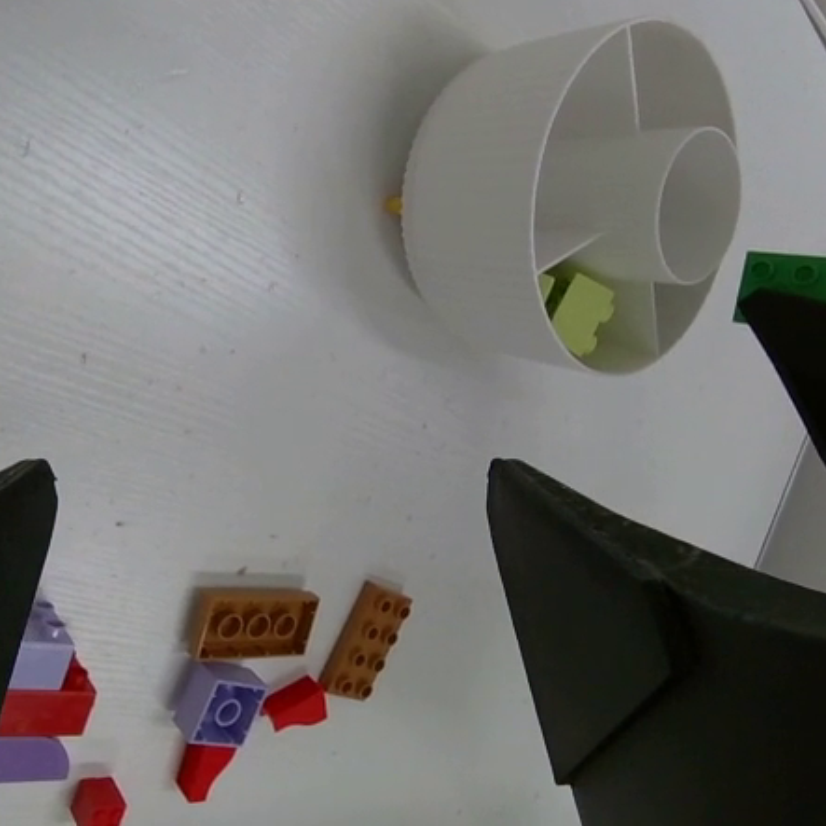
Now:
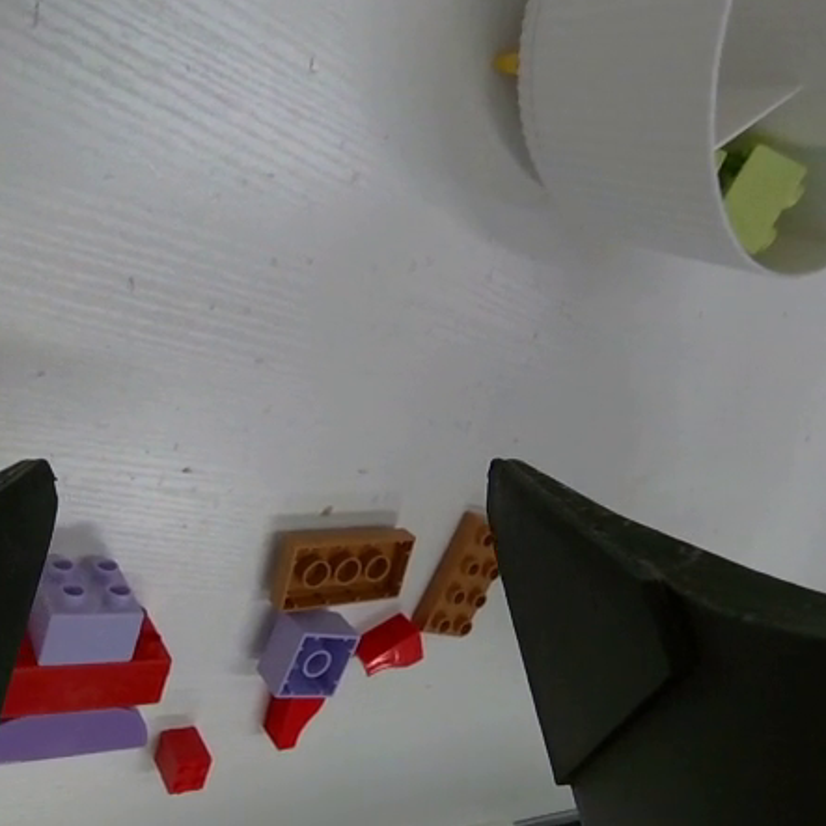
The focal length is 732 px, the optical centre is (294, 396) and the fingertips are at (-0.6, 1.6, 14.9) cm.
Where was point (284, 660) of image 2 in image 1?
[198, 707]
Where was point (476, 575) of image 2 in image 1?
[375, 639]
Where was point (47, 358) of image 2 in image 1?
[8, 417]
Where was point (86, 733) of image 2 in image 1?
[10, 760]
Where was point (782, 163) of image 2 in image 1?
[595, 287]
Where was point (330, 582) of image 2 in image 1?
[243, 636]
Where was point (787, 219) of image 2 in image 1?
[604, 330]
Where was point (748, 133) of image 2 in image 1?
[570, 264]
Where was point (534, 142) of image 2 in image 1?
[415, 266]
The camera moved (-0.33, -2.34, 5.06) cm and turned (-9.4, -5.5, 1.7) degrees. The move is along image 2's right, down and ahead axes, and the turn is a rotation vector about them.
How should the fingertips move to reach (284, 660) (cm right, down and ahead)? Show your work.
In image 1: (198, 707)
Lens distortion: small
Without the rotation = (198, 707) rotated by (9.4, 5.5, -1.7) degrees = (279, 573)
Shift in y = 573 − 660 = -87 px
Pixels from centre = 573 − 396 = 177 px
Depth = (focal length × move down − pixels from centre × move ahead) ÷ shift = (732 × (-2.34) − 177 × 5.06) ÷ (-87) = (-1712.88 − 895.62) ÷ (-87) = -2608.5 ÷ (-87) = 30.0 cm
Right of the camera = (x − centre x) × depth ÷ focal length = (284 − 294) × 30.0 ÷ 732 = -0.4 cm
Down from the camera = (y − centre y) × depth ÷ focal length = (660 − 396) × 30.0 ÷ 732 = 10.8 cm
From the fingertips = (right, down, depth) − fingertips = (-0.4, 10.8, 30.0) − (-0.6, 1.6, 14.9) = (0.2, 9.2, 15.1) cm
Is that point where the fingertips would close? no
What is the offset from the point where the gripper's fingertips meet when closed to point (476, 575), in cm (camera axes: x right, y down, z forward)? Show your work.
In image 1: (375, 639)
Lens distortion: small
Without the rotation = (375, 639) rotated by (9.4, 5.5, -1.7) degrees = (448, 511)
Shift in y = 511 − 575 = -64 px
Pixels from centre = 511 − 396 = 115 px
Depth = (focal length × move down − pixels from centre × move ahead) ÷ shift = (732 × (-2.34) − 115 × 5.06) ÷ (-64) = (-1712.88 − 581.9) ÷ (-64) = -2294.78 ÷ (-64) = 35.9 cm
Right of the camera = (x − centre x) × depth ÷ focal length = (476 − 294) × 35.9 ÷ 732 = 8.9 cm
Down from the camera = (y − centre y) × depth ÷ focal length = (575 − 396) × 35.9 ÷ 732 = 8.8 cm
From the fingertips = (right, down, depth) − fingertips = (8.9, 8.8, 35.9) − (-0.6, 1.6, 14.9) = (9.5, 7.2, 21.0) cm
Is that point where the fingertips would close? no
